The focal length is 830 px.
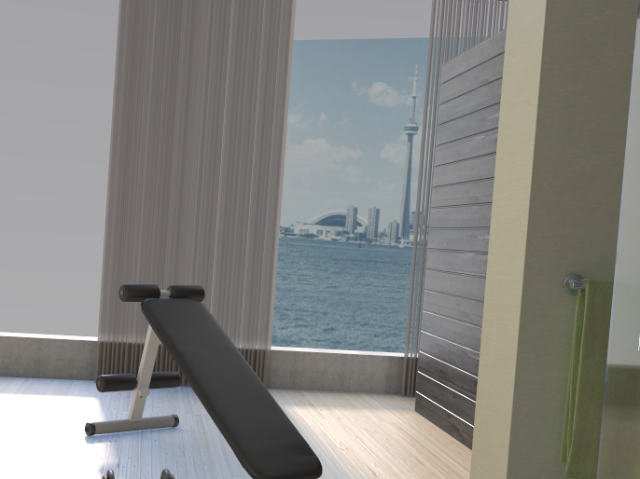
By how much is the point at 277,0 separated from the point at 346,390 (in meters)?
2.62

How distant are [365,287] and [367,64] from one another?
951cm

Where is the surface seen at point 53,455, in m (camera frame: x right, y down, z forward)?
(-1.15, 0.93, 3.50)

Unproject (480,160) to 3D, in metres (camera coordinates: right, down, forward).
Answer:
(0.84, -0.41, 4.42)

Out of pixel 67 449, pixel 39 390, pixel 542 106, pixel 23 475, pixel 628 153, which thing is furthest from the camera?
pixel 39 390

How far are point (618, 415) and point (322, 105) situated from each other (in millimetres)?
35364

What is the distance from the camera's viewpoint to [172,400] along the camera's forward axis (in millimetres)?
4860

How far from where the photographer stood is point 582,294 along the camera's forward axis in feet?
5.91

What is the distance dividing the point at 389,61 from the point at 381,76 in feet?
2.30

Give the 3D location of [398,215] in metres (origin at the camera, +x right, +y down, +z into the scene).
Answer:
(3.30, -0.99, 35.08)

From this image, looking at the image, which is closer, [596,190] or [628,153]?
[628,153]

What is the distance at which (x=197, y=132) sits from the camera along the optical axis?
5.33 m

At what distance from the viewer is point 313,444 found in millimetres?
4082

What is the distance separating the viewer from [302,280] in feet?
119

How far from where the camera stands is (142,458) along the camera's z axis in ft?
11.7

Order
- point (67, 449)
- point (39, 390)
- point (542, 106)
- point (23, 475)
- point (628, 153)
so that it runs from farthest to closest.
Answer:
1. point (39, 390)
2. point (67, 449)
3. point (23, 475)
4. point (542, 106)
5. point (628, 153)

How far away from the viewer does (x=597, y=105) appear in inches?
72.3

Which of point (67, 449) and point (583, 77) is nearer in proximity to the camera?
point (583, 77)

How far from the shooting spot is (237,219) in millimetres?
5374

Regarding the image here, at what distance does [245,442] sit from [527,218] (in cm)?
174

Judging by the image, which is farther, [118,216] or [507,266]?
[118,216]

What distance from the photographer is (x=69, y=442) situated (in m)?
3.73

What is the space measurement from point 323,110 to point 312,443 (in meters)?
32.9
